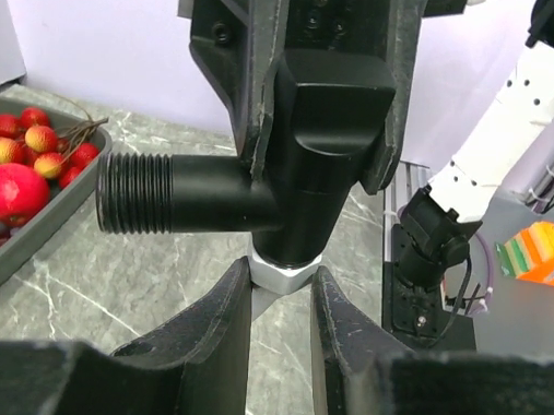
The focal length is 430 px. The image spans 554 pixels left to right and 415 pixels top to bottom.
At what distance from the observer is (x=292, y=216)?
108 millimetres

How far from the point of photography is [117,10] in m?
0.744

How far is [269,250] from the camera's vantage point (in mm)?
122

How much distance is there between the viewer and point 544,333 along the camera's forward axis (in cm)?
56.3

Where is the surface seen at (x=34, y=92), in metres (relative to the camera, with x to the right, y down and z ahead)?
(-0.445, -0.211, 0.814)

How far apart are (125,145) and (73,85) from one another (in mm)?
227

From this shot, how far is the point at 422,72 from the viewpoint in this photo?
0.710 m

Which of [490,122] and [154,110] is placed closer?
[490,122]

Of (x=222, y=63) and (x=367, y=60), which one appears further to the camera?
(x=222, y=63)

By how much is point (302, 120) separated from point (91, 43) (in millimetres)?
828

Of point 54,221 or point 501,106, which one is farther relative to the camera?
point 54,221

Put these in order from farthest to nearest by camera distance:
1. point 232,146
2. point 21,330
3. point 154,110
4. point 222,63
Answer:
1. point 154,110
2. point 232,146
3. point 21,330
4. point 222,63

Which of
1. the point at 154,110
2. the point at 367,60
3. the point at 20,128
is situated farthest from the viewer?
the point at 154,110

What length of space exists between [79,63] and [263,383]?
0.862 m

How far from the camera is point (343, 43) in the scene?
15.3cm

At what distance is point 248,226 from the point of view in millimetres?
110

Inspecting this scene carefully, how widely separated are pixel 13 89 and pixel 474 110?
0.833 m

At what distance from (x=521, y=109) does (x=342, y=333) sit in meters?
0.413

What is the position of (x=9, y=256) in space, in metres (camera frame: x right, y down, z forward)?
(-0.298, 0.054, 0.489)

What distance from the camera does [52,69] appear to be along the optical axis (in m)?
0.844

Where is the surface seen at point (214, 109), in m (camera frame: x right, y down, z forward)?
(-0.118, -0.186, 0.830)

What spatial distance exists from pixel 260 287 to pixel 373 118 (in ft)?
0.177

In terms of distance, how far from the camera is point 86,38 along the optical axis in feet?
2.585
